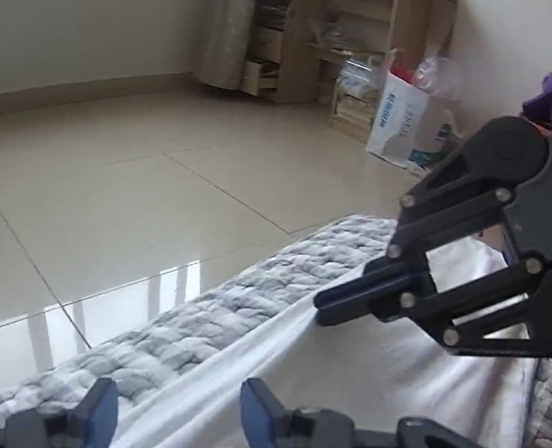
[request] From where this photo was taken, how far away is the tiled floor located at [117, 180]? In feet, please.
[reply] Roughly 4.5 feet
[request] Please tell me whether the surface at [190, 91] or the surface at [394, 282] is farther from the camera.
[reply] The surface at [190, 91]
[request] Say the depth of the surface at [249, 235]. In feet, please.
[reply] Roughly 4.0 feet
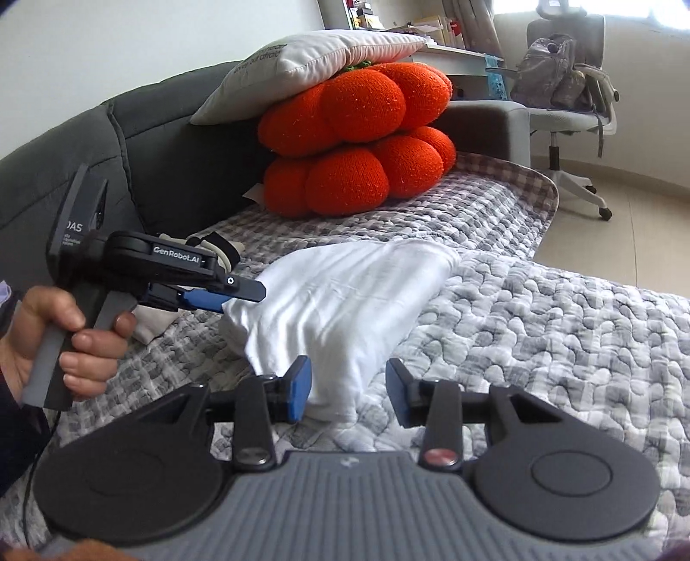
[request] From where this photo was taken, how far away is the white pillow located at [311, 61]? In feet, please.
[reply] Roughly 1.3 feet
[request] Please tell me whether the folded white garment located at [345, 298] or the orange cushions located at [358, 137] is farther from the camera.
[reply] The orange cushions
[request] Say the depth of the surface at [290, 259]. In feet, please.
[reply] Roughly 1.1 feet
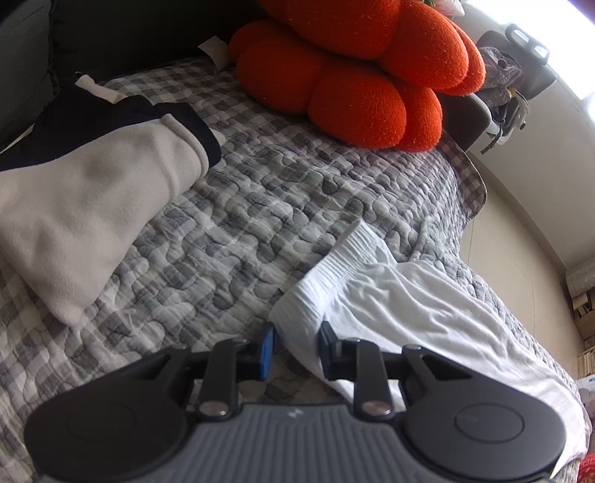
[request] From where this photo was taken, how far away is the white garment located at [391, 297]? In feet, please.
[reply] Roughly 0.6 feet
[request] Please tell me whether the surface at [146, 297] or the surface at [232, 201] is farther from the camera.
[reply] The surface at [232, 201]
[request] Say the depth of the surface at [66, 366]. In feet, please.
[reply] Roughly 0.4 feet
